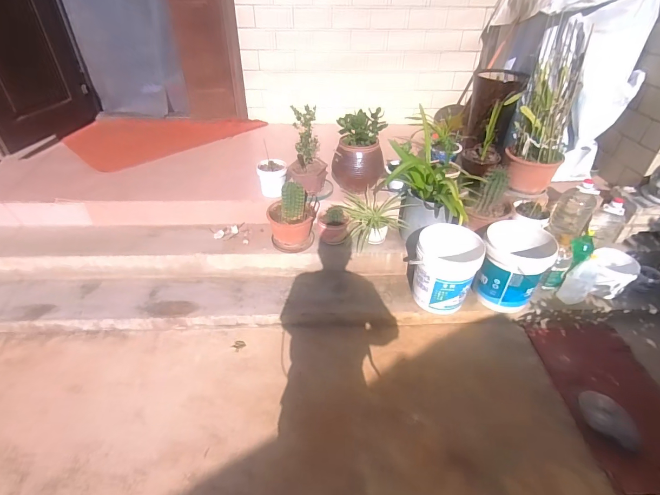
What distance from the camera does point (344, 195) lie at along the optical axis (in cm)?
202.7

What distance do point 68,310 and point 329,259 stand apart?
133.1 cm

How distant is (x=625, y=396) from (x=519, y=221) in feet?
2.880

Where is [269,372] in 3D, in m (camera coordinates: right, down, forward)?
(-0.272, 0.557, 1.611)

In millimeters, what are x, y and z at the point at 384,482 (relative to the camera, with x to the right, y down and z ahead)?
(190, 814, 1246)

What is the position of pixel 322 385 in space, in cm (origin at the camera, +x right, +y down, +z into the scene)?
(-3.4, 59.2, 154.6)

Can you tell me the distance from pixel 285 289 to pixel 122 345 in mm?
812

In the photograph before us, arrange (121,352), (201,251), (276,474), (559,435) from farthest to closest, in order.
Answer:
(201,251), (121,352), (559,435), (276,474)

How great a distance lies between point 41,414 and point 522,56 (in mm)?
3040

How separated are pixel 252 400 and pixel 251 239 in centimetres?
80.1

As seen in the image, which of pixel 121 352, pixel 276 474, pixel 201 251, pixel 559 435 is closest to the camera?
pixel 276 474

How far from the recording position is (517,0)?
2.176m

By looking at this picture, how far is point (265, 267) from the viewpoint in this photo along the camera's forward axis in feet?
6.196

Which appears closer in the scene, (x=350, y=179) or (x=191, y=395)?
(x=191, y=395)

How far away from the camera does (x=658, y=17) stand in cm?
182.2

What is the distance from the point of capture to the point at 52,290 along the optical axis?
71.49 inches

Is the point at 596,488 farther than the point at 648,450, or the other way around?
the point at 648,450

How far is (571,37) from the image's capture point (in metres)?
1.629

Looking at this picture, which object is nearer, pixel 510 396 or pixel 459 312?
pixel 510 396

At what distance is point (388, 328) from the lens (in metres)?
1.764

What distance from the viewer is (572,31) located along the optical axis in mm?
1623

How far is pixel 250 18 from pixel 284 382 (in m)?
2.350

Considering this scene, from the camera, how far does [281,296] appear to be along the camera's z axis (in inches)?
72.51
